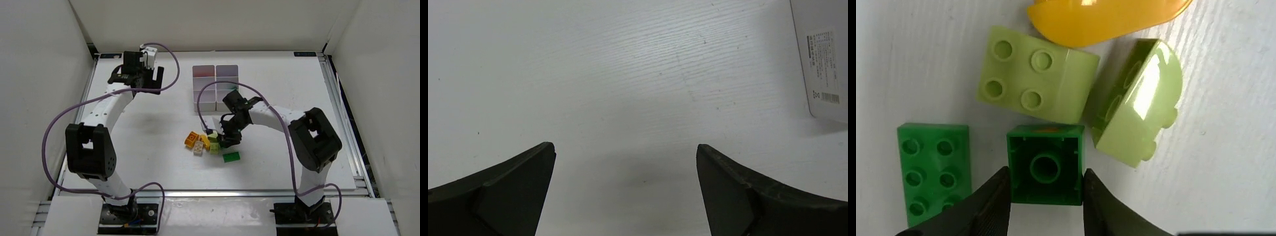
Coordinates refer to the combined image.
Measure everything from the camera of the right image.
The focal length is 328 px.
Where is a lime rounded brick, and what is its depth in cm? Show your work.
Pixel: (1140, 106)
Endpoints: (1114, 156), (1172, 50)
Size in the image = sqrt((1172 - 1114)**2 + (156 - 50)**2) = 121 px
True size ~ 4.5 cm
Distance from the camera = focal length * true size / size in the image = 328 * 4.5 / 121 = 12.2 cm
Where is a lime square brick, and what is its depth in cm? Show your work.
Pixel: (1036, 83)
Endpoints: (984, 61), (1088, 93)
Size in the image = sqrt((1088 - 984)**2 + (93 - 61)**2) = 109 px
True size ~ 4.5 cm
Distance from the camera = focal length * true size / size in the image = 328 * 4.5 / 109 = 13.5 cm
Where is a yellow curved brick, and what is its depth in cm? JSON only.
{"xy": [1119, 1], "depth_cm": 11.3}
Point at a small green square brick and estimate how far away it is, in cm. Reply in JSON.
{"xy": [1045, 164], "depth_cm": 14.7}
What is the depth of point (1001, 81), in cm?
13.2
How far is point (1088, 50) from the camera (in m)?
0.15
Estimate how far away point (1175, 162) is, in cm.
16.3
